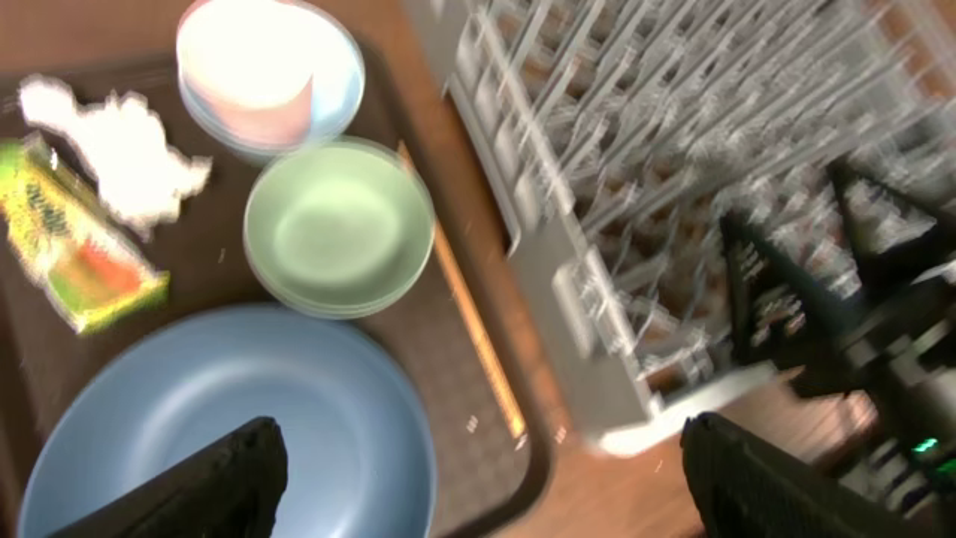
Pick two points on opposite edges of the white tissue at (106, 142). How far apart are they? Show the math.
Actual size ~ 5.6 cm
Endpoints: (86, 165), (145, 102)
Size in pixels = sqrt((145 - 86)**2 + (165 - 102)**2) = 86 px
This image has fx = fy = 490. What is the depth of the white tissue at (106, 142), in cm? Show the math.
Distance = focal length * actual size / size in pixels = 490 * 5.6 / 86 = 31.9 cm
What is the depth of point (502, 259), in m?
0.39
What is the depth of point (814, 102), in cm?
49.5
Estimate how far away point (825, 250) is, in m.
0.47
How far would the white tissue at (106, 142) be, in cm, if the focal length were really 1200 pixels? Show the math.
Distance = focal length * actual size / size in pixels = 1200 * 5.6 / 86 = 78.1 cm
